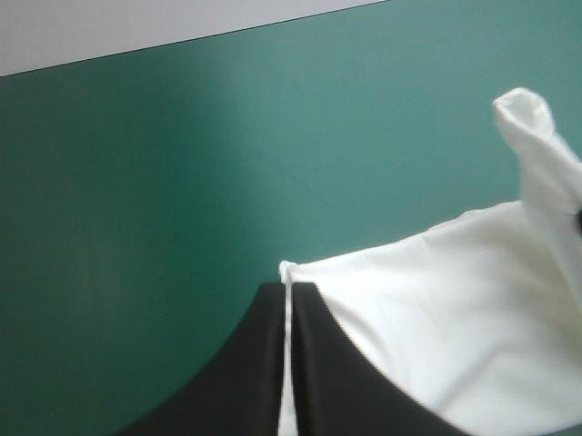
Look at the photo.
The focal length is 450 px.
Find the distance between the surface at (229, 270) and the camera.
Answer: 40.7 cm
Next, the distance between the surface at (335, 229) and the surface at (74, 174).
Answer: 28.3 cm
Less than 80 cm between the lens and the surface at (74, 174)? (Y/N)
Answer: Y
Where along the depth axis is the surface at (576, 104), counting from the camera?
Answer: 48.2 cm
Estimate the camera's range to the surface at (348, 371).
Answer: 7.5 cm
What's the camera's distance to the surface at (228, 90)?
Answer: 53.3 cm
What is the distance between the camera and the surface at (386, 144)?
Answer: 47.2 cm
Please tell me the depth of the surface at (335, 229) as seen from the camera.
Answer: 42.0 cm
